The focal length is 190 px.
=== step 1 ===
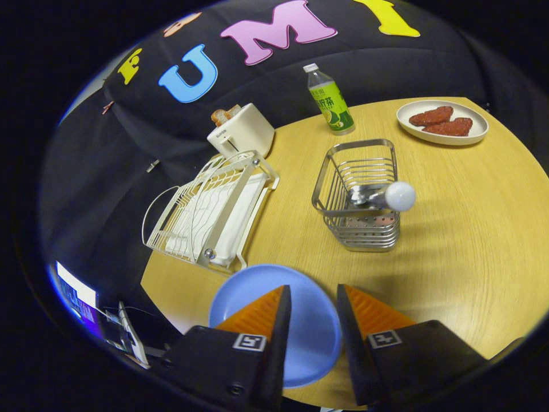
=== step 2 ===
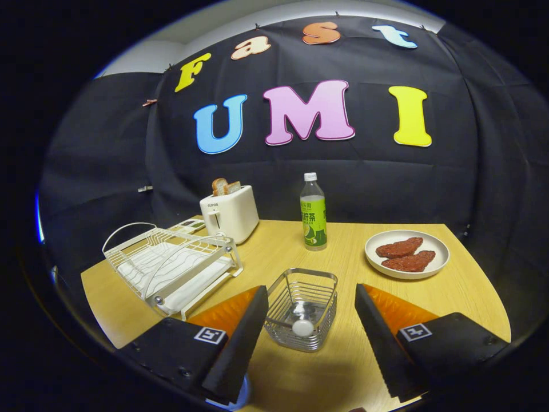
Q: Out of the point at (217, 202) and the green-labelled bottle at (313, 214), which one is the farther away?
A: the point at (217, 202)
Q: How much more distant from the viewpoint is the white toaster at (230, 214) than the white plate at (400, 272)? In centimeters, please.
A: approx. 27.3 cm
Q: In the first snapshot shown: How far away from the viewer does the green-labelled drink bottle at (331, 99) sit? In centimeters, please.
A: approx. 32.4 cm
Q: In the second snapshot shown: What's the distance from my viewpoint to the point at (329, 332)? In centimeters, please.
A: approx. 20.0 cm
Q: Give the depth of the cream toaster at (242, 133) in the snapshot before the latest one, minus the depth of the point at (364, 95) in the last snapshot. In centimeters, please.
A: -7.4 cm
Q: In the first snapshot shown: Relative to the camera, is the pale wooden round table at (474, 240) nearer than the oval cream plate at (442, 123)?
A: yes
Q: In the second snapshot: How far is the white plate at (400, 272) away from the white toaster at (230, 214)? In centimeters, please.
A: approx. 45.1 cm
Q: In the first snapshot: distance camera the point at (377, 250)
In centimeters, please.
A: approx. 18.6 cm
